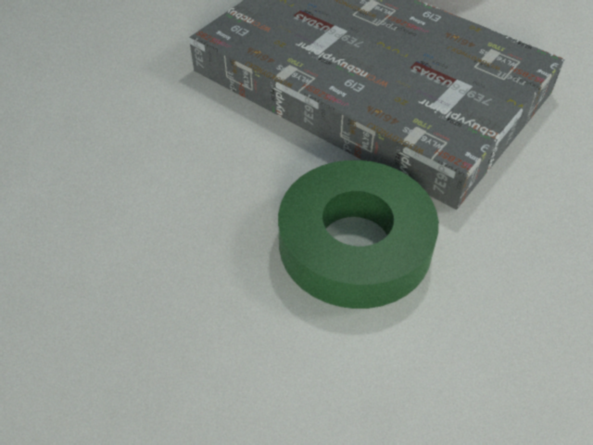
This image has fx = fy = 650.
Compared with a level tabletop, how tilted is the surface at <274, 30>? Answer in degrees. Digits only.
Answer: 0
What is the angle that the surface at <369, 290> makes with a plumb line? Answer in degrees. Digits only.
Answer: 0
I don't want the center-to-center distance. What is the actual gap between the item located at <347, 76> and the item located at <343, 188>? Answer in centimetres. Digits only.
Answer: 1.1
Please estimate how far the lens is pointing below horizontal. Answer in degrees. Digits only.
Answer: 51
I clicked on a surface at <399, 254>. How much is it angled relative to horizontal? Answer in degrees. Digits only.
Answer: 0
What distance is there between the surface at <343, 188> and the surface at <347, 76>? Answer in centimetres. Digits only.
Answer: 7.5
